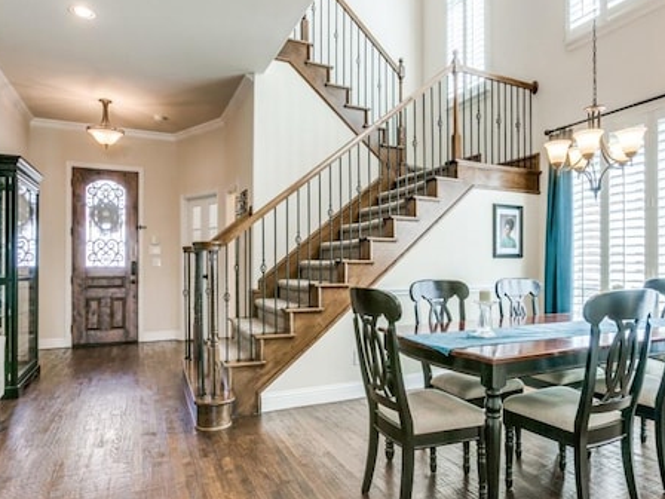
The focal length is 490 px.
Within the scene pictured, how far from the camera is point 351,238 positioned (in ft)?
16.9

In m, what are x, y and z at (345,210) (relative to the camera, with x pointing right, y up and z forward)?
(0.16, 0.45, 5.70)

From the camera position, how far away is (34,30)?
431 cm

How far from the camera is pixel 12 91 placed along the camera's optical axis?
5700 millimetres

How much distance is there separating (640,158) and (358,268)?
264 centimetres

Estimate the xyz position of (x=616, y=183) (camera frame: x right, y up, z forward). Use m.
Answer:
(2.59, 0.60, 4.33)

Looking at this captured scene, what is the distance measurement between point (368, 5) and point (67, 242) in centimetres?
539

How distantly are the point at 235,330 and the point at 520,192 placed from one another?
327 centimetres

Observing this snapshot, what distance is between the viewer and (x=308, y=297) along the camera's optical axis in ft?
14.3

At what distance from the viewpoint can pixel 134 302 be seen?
726cm

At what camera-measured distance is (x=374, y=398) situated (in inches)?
94.8

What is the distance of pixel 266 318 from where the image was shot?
15.0ft

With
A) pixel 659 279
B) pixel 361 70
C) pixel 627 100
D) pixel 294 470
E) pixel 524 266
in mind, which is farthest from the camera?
pixel 361 70

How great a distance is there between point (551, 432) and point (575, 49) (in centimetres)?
417

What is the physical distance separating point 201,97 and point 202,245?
304 centimetres

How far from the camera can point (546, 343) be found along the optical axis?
2.44 m

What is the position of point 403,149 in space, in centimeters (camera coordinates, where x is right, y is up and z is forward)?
(88, 123, 603)

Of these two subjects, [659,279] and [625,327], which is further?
[659,279]

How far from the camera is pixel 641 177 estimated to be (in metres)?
4.11

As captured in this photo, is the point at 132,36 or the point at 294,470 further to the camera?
the point at 132,36

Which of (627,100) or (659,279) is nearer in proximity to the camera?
(659,279)

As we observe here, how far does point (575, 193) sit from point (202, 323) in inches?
145

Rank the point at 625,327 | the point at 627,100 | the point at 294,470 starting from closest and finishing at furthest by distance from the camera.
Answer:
1. the point at 625,327
2. the point at 294,470
3. the point at 627,100
